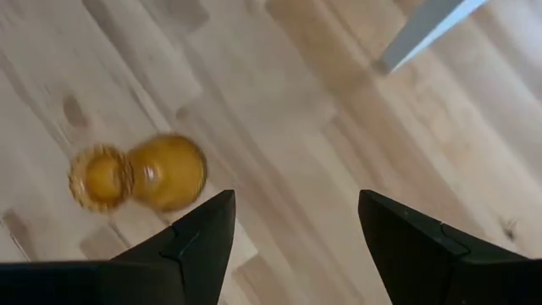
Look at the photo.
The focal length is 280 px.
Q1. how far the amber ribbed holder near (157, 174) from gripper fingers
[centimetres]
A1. Approx. 13.2 centimetres.

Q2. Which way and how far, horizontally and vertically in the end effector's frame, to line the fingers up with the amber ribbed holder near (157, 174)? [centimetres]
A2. Left: 9.8 centimetres and down: 2.9 centimetres.

